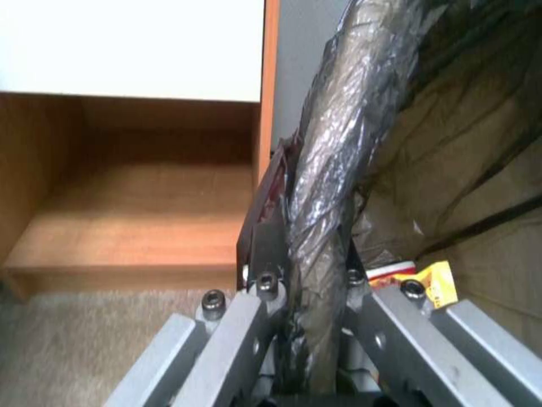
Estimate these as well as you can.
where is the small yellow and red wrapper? it's inside the dark plastic bag on the right.
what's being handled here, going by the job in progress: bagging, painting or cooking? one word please bagging
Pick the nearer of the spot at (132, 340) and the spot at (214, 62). the spot at (214, 62)
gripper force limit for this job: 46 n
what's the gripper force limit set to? the gripper force limit is set to 46 n.
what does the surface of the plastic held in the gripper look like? it's shiny, crinkled and twisted.
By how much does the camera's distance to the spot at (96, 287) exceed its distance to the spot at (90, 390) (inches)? 3.3 inches
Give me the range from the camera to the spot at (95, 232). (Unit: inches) 18.0 inches
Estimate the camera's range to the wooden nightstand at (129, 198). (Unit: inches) 20.0 inches
